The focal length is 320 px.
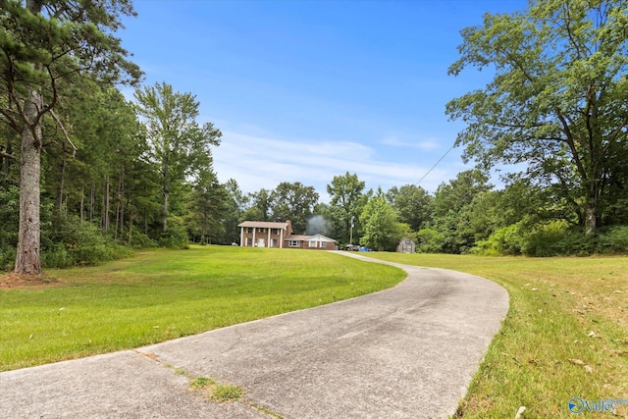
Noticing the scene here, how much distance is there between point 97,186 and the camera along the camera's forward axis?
83.2 ft

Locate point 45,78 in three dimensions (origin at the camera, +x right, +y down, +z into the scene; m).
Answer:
(-7.06, -3.43, 8.37)

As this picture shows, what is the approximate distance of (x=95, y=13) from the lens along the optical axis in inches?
409

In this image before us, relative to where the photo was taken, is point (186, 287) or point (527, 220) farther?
point (527, 220)

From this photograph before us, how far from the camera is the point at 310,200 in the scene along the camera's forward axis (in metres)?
77.7

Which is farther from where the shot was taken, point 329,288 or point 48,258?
point 48,258

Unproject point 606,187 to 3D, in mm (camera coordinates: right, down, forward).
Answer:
(18416, -1357, 20000)

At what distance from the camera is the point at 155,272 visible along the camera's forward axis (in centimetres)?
1272

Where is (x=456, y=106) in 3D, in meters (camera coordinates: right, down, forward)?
(9.99, -7.21, 22.27)

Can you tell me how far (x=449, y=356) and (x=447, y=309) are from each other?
8.10 ft

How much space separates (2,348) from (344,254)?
87.6 ft

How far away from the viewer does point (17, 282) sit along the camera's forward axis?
9.20 metres

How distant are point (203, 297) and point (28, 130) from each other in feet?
27.0

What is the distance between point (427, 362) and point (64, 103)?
1502 cm

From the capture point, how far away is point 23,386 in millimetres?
2592

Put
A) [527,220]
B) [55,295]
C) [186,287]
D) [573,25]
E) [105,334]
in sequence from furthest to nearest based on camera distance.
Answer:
1. [527,220]
2. [573,25]
3. [186,287]
4. [55,295]
5. [105,334]

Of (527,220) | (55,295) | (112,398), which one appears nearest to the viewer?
(112,398)

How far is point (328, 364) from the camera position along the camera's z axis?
304 cm

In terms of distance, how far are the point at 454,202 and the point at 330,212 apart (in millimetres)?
26312

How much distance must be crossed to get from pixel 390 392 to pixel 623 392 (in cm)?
193

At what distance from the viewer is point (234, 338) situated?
3.87 metres

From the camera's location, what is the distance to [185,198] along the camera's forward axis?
46.1 metres

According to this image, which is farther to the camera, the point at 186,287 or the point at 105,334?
the point at 186,287
